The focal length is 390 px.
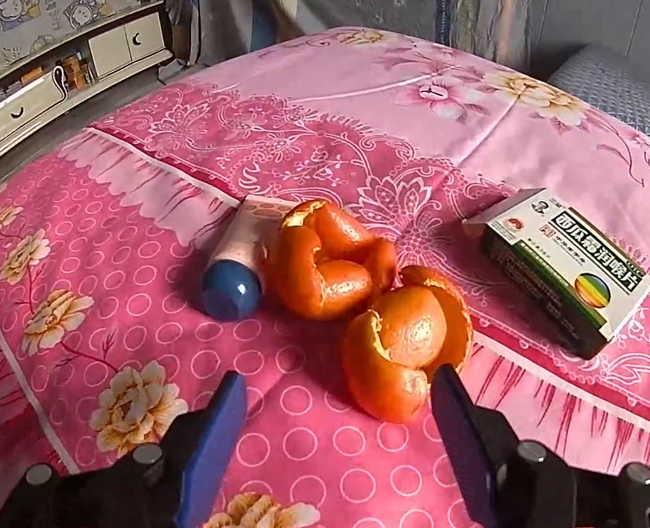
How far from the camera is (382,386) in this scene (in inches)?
5.71

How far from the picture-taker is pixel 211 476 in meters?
0.079

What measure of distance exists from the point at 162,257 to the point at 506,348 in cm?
20.1

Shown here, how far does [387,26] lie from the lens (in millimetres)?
1247

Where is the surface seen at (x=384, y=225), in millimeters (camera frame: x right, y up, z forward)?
(37, 24, 238)

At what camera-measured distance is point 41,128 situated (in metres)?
1.644

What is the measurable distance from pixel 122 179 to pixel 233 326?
7.36 inches

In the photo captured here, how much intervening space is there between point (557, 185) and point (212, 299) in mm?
265

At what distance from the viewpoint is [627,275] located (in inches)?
6.81

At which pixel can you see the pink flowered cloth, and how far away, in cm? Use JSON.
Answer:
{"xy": [96, 254], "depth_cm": 22.8}

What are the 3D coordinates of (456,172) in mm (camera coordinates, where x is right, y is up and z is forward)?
(96, 68, 271)

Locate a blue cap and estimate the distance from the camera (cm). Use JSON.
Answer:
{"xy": [236, 266], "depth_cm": 18.7}

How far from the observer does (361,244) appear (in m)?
0.200

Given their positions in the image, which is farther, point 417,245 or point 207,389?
point 417,245

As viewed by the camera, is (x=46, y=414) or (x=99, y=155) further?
(x=99, y=155)

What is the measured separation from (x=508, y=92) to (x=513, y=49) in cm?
101.2

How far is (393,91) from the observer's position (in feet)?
1.208

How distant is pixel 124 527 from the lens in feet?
0.162

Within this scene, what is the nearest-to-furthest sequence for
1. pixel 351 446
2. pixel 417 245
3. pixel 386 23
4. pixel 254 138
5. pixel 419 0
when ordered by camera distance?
pixel 351 446 < pixel 417 245 < pixel 254 138 < pixel 419 0 < pixel 386 23
